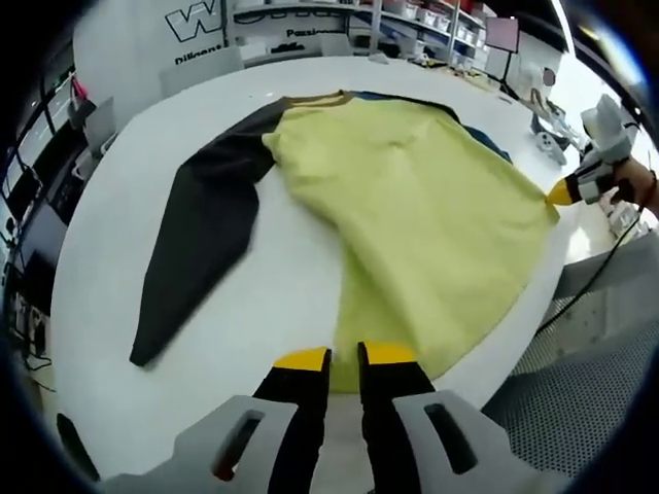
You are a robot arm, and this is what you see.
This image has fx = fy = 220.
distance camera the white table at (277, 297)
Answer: 140 millimeters.
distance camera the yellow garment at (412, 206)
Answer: 186 millimeters.
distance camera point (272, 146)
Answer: 222 millimeters.
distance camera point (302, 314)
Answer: 135 millimeters.
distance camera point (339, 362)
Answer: 117 millimeters.
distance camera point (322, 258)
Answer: 158 millimeters.
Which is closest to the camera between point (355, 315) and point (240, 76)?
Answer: Point (355, 315).
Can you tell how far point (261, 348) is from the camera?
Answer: 121 millimeters.
